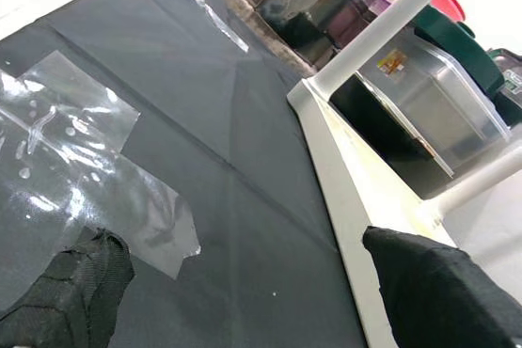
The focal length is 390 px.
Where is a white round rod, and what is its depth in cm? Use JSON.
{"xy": [337, 66], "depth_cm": 58.8}
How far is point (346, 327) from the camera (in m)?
0.255
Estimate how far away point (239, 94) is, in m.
0.403
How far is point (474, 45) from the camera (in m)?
0.795
